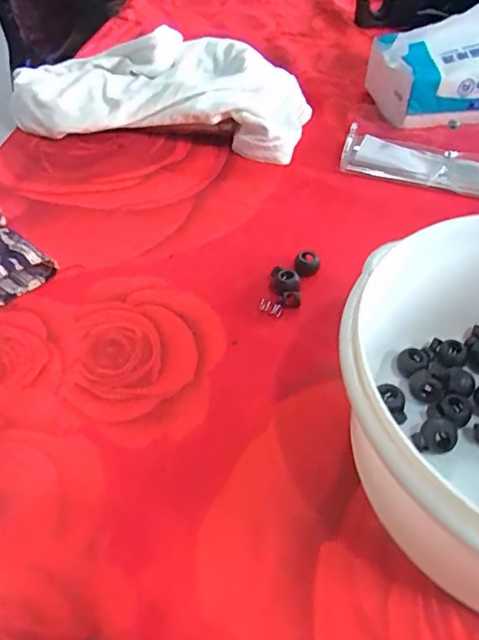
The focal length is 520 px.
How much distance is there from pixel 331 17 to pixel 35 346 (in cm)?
55.9

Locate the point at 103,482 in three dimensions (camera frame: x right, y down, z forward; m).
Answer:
(-0.058, 0.069, 0.235)

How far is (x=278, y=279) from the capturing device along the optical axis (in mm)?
304

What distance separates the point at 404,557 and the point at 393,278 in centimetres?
11.2

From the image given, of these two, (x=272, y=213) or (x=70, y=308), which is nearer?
(x=70, y=308)

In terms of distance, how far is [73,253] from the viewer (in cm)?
32.8

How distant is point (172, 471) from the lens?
238 mm

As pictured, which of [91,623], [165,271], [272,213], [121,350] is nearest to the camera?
[91,623]

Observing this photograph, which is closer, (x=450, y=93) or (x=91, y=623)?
(x=91, y=623)

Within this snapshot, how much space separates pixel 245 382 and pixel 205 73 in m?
0.277

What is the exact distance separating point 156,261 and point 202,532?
165 mm

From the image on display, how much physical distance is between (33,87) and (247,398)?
12.31 inches

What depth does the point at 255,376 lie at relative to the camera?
269 millimetres

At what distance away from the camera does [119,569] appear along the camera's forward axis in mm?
213

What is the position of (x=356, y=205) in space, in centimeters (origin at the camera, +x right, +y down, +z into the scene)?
(8.3, -8.1, 35.9)

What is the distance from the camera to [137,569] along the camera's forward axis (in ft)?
0.699

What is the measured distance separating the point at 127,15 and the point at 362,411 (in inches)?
24.56

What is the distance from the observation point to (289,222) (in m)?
0.348

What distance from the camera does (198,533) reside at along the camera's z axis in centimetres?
22.0

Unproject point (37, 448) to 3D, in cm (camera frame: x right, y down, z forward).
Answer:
(-8.9, 5.6, 24.4)

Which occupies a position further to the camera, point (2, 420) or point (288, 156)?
point (288, 156)

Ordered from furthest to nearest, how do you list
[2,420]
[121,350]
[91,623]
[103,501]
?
[121,350], [2,420], [103,501], [91,623]

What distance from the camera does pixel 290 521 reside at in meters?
0.220
